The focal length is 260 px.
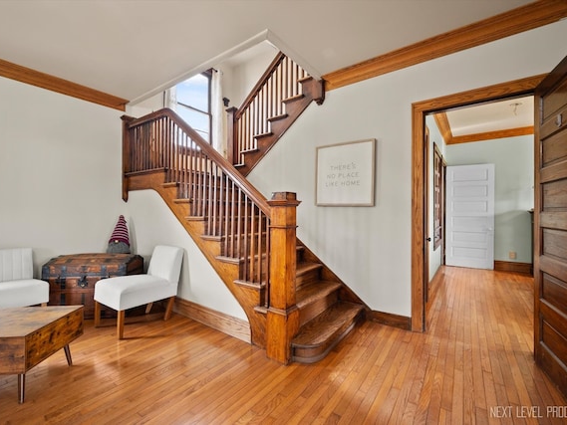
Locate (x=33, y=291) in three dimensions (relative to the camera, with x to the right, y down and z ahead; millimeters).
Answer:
(-2474, 781, 2616)

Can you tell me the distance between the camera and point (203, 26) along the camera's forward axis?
231 cm

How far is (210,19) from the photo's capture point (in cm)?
221

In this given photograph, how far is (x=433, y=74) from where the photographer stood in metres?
2.43

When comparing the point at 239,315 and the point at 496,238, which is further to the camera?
the point at 496,238

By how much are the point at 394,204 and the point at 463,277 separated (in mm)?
3162

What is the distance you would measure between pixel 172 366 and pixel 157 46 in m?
2.96

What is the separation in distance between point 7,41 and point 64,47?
467mm

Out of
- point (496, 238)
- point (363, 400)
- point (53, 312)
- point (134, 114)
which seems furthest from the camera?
point (496, 238)

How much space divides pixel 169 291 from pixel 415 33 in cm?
343

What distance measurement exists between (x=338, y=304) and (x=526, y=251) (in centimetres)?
447

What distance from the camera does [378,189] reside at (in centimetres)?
273

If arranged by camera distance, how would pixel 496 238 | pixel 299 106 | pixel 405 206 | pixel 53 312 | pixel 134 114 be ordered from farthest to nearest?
pixel 496 238 → pixel 134 114 → pixel 299 106 → pixel 405 206 → pixel 53 312

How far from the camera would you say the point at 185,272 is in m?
2.96

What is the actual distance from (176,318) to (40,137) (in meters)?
2.75

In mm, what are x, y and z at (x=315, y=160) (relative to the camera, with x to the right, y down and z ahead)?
(394, -629, 3144)

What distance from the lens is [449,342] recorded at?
90.1 inches

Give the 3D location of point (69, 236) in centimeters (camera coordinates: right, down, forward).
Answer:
(-280, 31, 345)

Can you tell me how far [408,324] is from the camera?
2.54 metres

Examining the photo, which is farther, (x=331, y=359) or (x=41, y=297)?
(x=41, y=297)

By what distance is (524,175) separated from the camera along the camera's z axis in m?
4.94

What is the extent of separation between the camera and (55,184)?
10.9ft

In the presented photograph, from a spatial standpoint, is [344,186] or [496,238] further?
[496,238]
